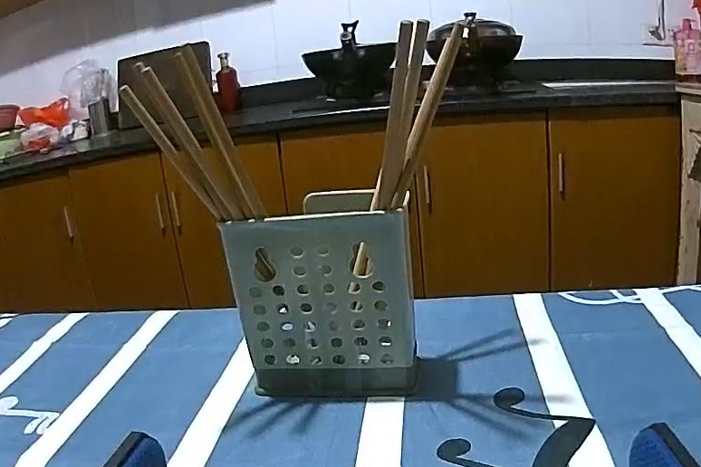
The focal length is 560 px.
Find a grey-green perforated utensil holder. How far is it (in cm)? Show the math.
Position in the image: (332, 332)
Edge pixels: (311, 195), (327, 397)
Span in pixels = sqrt((327 - 311)^2 + (397 - 195)^2) = 203 px
True span: about 16.0 cm
Distance from the camera = focal length * true span / span in pixels = 560 * 16.0 / 203 = 44.1 cm
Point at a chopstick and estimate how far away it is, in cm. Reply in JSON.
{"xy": [156, 91], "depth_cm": 31.6}
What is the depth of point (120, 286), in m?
1.76
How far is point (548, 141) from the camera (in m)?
1.52
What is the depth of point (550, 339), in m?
0.48
